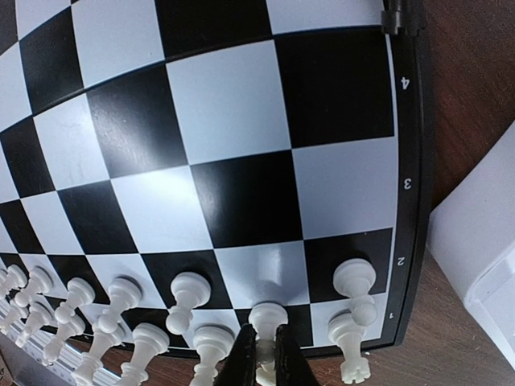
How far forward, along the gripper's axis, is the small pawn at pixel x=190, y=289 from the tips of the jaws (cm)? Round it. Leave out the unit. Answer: 1
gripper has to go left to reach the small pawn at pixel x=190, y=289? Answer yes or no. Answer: Yes.
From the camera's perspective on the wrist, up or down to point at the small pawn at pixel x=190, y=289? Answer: up
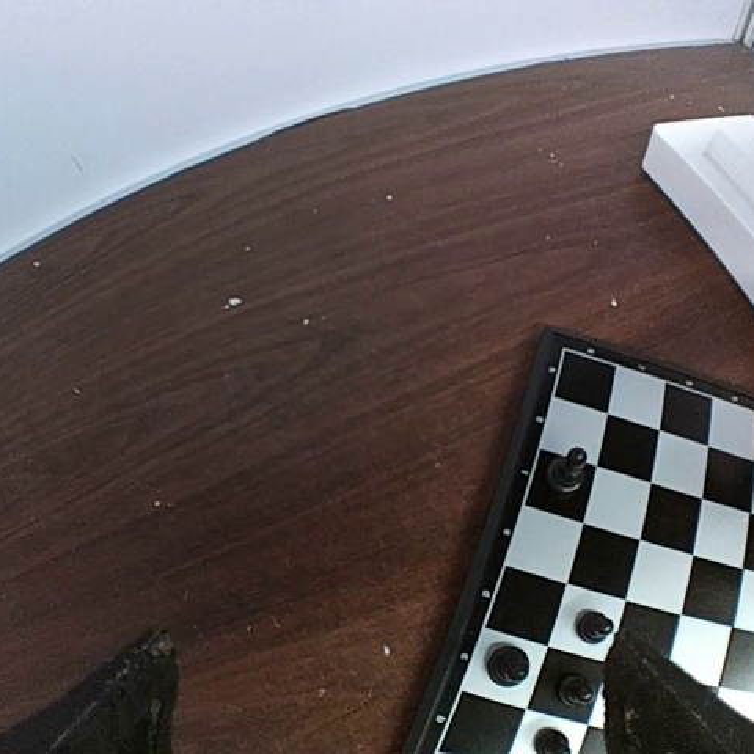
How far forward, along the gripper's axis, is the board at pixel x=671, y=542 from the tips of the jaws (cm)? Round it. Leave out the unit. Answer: 12
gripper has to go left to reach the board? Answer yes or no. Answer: No.
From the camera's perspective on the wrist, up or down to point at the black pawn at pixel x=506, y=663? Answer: down
